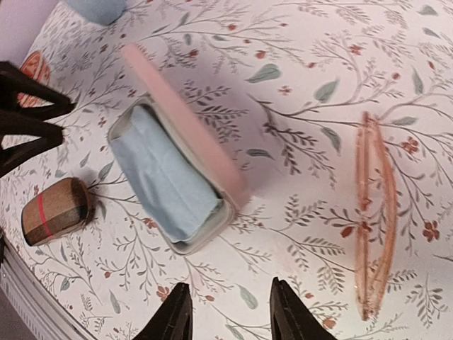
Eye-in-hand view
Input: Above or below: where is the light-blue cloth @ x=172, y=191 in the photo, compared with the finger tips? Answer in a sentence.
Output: In the photo, the light-blue cloth @ x=172, y=191 is above the finger tips.
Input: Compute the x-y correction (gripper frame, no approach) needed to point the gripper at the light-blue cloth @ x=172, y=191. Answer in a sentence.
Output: The in-plane displacement from the gripper axis to the light-blue cloth @ x=172, y=191 amounts to 52 millimetres left and 25 millimetres down.
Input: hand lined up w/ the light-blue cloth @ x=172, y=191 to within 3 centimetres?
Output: no
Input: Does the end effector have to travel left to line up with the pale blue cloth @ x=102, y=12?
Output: yes
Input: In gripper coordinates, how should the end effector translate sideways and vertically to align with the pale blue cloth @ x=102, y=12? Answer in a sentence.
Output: Aligning the claw with the pale blue cloth @ x=102, y=12 in the end effector's frame takes 193 millimetres left and 184 millimetres up.
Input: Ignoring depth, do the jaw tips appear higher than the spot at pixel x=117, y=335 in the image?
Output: Yes.
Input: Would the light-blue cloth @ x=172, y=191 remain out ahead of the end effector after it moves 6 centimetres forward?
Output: yes
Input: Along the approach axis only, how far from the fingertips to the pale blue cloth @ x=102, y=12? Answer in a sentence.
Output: The axial distance from the jaws to the pale blue cloth @ x=102, y=12 is 299 millimetres.
